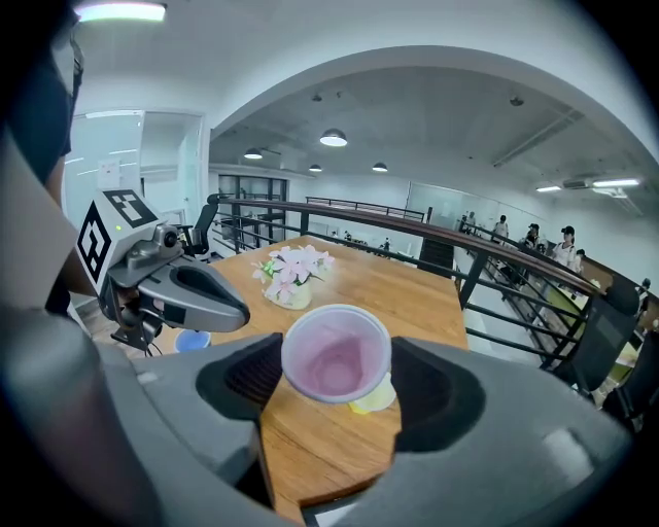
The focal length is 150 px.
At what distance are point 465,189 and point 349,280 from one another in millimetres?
6054

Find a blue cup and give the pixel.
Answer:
(191, 339)

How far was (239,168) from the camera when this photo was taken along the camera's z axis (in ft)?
14.149

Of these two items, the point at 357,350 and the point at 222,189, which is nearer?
the point at 357,350

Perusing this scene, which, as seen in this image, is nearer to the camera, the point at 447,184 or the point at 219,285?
the point at 219,285

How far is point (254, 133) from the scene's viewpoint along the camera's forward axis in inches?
153.34

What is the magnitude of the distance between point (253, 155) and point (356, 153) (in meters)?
3.530

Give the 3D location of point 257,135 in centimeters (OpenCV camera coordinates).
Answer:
(-246.3, -407.0, 402.4)

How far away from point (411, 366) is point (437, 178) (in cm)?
616.6

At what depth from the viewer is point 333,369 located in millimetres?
99

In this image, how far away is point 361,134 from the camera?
395.4 cm

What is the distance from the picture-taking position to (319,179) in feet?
21.321

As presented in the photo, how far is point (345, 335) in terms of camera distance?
0.104 metres

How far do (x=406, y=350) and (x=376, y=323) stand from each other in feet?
0.108

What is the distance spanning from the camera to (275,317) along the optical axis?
1.307 feet

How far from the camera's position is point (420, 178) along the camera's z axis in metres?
4.638

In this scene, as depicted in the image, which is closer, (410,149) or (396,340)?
(396,340)

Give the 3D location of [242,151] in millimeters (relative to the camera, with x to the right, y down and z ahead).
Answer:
(-2991, -3555, 4124)
